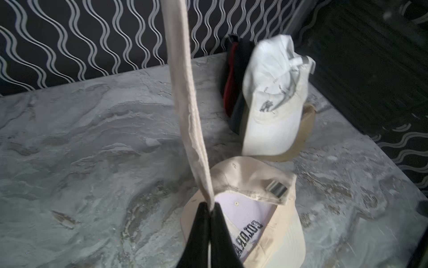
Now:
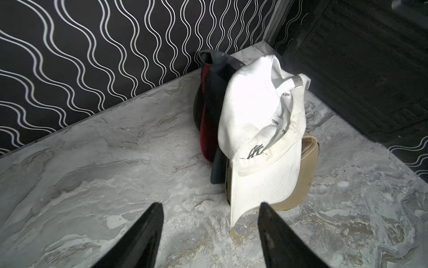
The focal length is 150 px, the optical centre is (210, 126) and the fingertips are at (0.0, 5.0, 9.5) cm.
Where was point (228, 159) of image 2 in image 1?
[246, 104]
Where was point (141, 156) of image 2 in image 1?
[173, 103]
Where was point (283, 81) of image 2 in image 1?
[294, 58]
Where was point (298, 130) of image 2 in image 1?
[301, 97]
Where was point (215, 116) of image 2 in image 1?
[239, 77]
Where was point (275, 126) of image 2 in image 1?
[283, 95]
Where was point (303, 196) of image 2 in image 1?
[297, 152]
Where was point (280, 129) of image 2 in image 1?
[287, 96]
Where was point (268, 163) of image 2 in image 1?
[274, 120]
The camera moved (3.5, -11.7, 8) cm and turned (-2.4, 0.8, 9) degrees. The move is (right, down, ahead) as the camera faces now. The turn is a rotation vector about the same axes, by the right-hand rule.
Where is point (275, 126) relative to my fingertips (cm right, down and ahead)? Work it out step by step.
Match in image 1: (283, 95)
Lens distortion: small
With the camera's turn undone = (283, 95) rotated by (2.4, -0.8, -9) degrees = (275, 78)
Disparity in y = 78 − 126 = -48 px
Pixels from centre = 78 − 126 = -48 px
Depth = (focal length × move down − pixels from centre × move ahead) ÷ disparity = (150 × (-11.7) − (-48) × 8) ÷ (-48) = (-1755 − (-384)) ÷ (-48) = -1371 ÷ (-48) = 28.6 cm
Right of the camera = (x − centre x) × depth ÷ focal length = (275 − 210) × 28.6 ÷ 150 = 12.4 cm
Down from the camera = (y − centre y) × depth ÷ focal length = (126 − 126) × 28.6 ÷ 150 = 0.0 cm
Offset = (right, down, depth) − fingertips = (12.4, 0.0, 28.6) − (0.0, 5.0, 9.5) = (12.4, -5.0, 19.1) cm
Would the fingertips close on that exact spot? no
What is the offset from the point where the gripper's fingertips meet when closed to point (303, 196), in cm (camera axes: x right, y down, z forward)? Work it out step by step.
Match in image 1: (297, 152)
Lens distortion: small
With the camera's turn undone = (297, 152) rotated by (2.4, -0.8, -9) degrees = (296, 132)
Disparity in y = 132 − 196 = -64 px
Pixels from centre = 132 − 126 = 6 px
Depth = (focal length × move down − pixels from centre × move ahead) ÷ disparity = (150 × (-11.7) − 6 × 8) ÷ (-64) = (-1755 − 48) ÷ (-64) = -1803 ÷ (-64) = 28.2 cm
Right of the camera ≈ 17.6 cm
Down from the camera ≈ 12.3 cm
Offset = (right, down, depth) − fingertips = (17.6, 12.3, 28.2) − (0.0, 5.0, 9.5) = (17.6, 7.3, 18.7) cm
Would the fingertips close on that exact spot? no
